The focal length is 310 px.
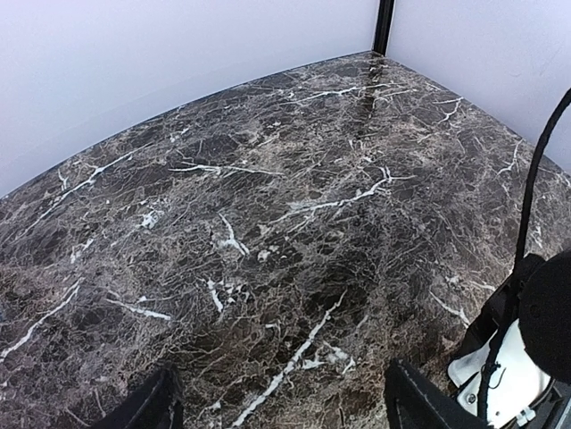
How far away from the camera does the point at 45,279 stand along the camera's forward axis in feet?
1.030

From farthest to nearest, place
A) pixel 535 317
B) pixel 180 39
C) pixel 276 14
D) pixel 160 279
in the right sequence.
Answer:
pixel 276 14, pixel 180 39, pixel 160 279, pixel 535 317

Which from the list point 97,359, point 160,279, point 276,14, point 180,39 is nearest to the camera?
point 97,359

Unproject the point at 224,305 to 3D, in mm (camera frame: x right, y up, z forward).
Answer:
(-55, -91, 303)

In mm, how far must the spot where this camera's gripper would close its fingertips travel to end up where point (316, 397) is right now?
188

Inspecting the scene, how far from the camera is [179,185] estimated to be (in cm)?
41.3

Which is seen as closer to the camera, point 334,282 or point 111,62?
point 334,282

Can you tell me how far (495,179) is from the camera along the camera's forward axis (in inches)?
16.56

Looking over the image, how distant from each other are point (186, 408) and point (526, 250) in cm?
46.3

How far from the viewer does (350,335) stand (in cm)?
27.9

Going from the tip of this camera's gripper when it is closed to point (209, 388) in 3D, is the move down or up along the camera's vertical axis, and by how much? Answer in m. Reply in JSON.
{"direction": "down", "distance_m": 0.105}

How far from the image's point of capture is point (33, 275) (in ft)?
1.037

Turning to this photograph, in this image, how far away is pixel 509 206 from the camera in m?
0.381

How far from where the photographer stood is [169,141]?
0.479m

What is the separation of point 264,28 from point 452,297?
24.03 inches

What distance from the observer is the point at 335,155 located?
44.9 centimetres

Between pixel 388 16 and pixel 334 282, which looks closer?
pixel 334 282

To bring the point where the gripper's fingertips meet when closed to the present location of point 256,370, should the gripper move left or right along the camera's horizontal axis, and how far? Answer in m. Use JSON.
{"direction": "left", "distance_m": 0.022}

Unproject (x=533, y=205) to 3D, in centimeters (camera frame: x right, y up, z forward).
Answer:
(42.3, 1.8, 38.3)

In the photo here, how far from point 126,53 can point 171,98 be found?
13.9 cm

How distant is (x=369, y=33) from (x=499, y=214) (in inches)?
25.64

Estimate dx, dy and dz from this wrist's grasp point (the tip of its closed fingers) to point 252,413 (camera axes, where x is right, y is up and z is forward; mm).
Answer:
(-25, -121, 141)

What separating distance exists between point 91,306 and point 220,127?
0.345 meters

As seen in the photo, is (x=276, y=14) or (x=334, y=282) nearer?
(x=334, y=282)

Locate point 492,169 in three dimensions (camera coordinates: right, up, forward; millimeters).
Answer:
(372, 80, 436)

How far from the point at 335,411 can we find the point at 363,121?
17.68 inches

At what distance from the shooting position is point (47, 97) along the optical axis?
0.398m
